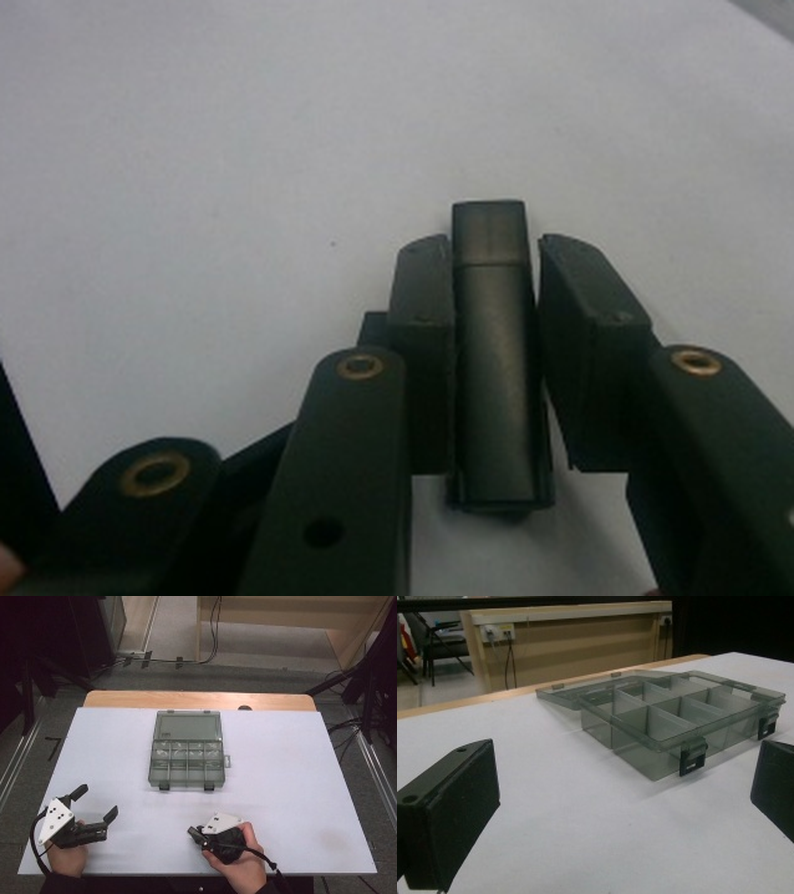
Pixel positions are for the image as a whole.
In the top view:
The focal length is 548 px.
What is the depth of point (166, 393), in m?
0.107
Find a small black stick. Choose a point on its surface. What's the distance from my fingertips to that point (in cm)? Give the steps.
Where the fingertips would meet: pixel (499, 326), depth ≈ 11.2 cm
Small black stick: pixel (496, 342), depth ≈ 9.3 cm
Forward = object depth - fingertip depth = 9.3 - 11.2 = -1.9 cm
Right of the fingertips ≈ -0.2 cm
Down from the fingertips ≈ 0.2 cm
Distance = sqrt(forward^2 + right^2 + down^2) = sqrt((-1.9)^2 + (-0.2)^2 + 0.2^2) = 1.9 cm
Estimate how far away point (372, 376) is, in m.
0.072
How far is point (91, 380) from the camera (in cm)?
10.9
